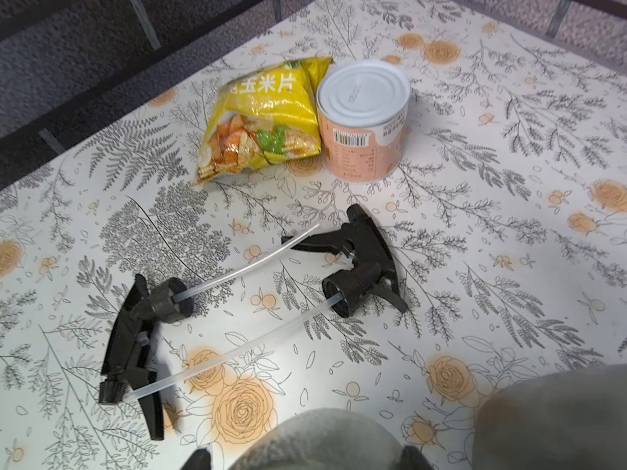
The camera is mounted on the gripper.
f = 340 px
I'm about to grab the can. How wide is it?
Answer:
About 6.8 centimeters
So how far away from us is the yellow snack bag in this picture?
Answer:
About 29.6 centimeters
